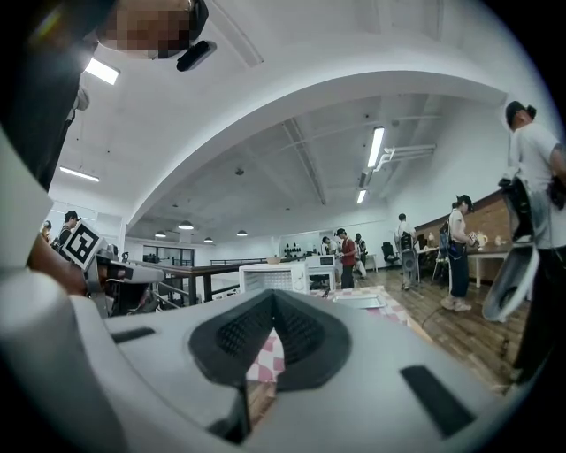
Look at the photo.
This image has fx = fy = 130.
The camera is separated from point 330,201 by 580.3 centimetres.
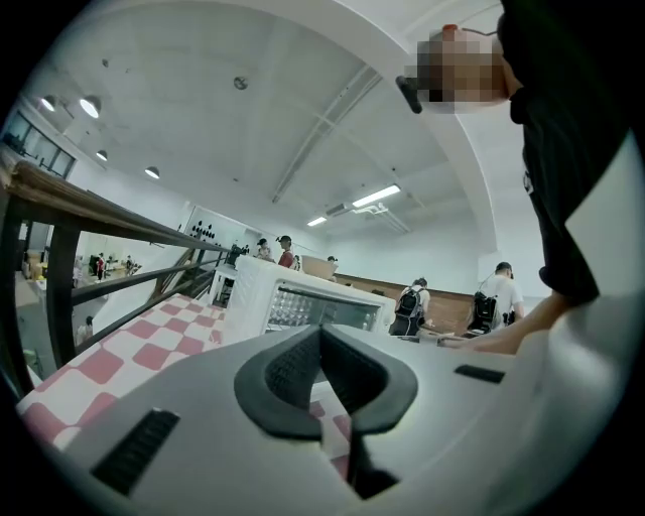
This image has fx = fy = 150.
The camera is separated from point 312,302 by 57.3 centimetres.
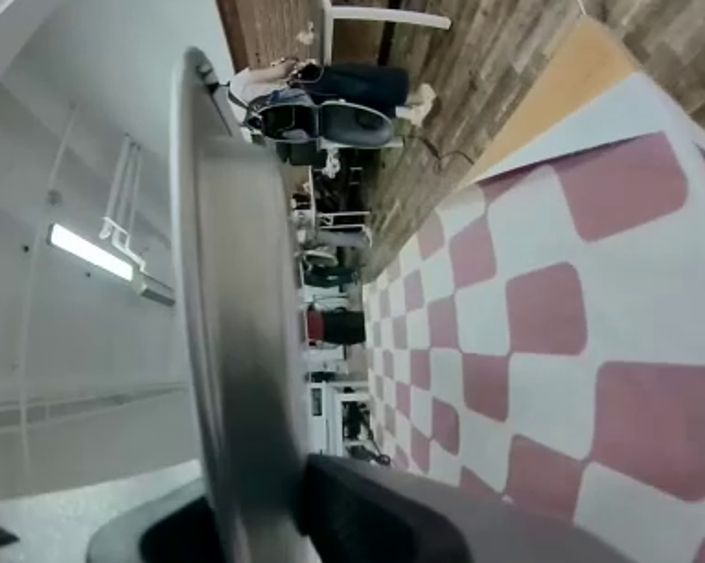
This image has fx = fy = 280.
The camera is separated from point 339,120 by 168.7 centimetres.
